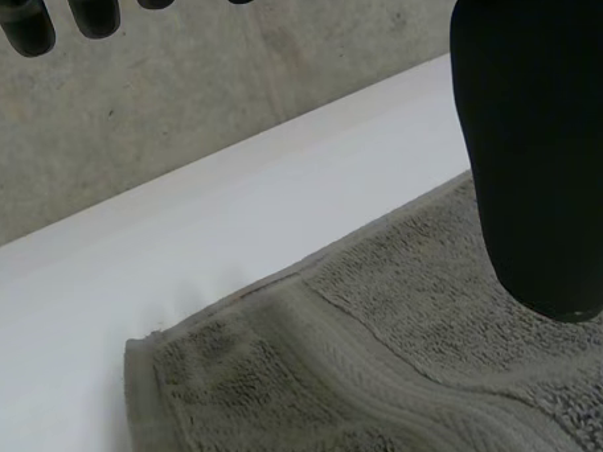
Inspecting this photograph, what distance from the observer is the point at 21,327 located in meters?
0.439

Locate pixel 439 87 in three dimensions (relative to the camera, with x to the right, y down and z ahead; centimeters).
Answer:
(17.5, -17.7, 66.9)

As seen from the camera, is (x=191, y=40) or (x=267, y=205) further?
(x=191, y=40)

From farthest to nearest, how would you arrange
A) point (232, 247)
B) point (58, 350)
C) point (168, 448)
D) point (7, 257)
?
point (7, 257) → point (232, 247) → point (58, 350) → point (168, 448)

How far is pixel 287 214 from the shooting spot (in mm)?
503

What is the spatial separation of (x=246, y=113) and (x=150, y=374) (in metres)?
0.420

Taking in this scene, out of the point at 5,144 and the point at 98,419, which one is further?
the point at 5,144

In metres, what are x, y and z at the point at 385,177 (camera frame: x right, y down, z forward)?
(0.082, -0.048, 0.517)

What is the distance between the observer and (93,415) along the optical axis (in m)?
0.336

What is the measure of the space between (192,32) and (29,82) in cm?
20.4

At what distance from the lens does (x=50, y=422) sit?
0.338 metres

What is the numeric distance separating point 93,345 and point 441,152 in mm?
371

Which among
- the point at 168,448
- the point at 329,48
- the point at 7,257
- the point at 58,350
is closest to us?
the point at 168,448

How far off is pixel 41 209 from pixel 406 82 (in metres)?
0.509

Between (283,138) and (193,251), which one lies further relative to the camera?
(283,138)

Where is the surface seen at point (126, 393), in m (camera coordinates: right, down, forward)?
(-0.118, 0.112, 0.344)

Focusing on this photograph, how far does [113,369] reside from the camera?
0.370m

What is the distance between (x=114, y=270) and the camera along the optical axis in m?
0.485

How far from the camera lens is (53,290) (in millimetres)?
480

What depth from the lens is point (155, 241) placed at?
0.518 metres

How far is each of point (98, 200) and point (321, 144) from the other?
0.290m

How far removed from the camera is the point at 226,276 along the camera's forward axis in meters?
0.438

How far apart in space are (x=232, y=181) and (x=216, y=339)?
0.256 metres
